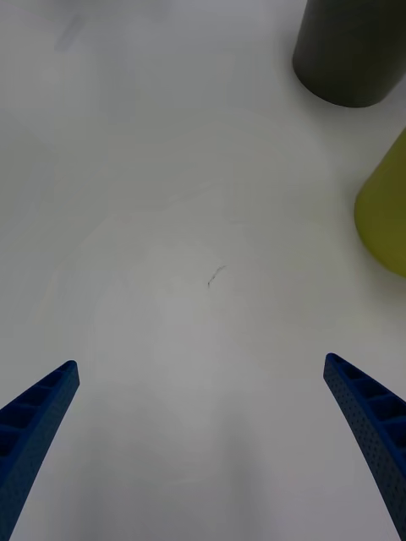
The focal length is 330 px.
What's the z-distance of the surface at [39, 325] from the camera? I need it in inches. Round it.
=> 13
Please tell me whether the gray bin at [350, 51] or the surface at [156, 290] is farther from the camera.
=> gray bin at [350, 51]
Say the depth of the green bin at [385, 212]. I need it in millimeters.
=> 353
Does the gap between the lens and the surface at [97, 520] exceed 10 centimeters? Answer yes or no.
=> Yes.
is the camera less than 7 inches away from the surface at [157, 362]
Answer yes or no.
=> No.
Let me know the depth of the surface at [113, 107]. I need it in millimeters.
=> 435
